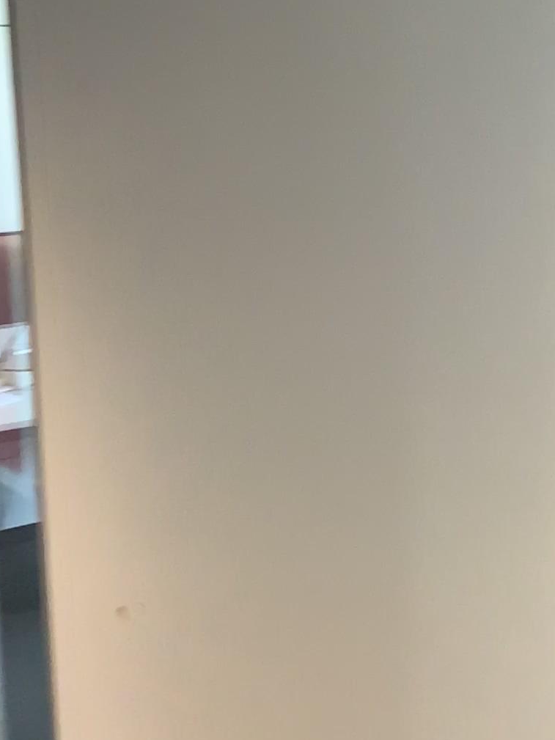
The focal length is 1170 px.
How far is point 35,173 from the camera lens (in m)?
1.49

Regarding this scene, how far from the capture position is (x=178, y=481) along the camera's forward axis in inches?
50.9

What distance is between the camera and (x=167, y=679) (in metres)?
1.38

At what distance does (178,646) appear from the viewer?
4.43 feet

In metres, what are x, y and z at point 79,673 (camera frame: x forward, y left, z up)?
(1.60, 0.27, -0.41)

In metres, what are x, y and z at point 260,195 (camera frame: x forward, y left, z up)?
(1.09, 0.02, 0.16)

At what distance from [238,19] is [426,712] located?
644 mm

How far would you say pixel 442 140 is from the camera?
2.89 ft

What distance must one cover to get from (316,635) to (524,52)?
585mm

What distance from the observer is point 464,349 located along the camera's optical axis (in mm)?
893

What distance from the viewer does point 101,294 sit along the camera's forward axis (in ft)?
4.54

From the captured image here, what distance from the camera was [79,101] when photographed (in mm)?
1370

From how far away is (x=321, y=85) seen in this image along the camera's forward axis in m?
0.99

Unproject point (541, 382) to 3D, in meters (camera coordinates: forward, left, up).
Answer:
(0.83, -0.19, -0.01)
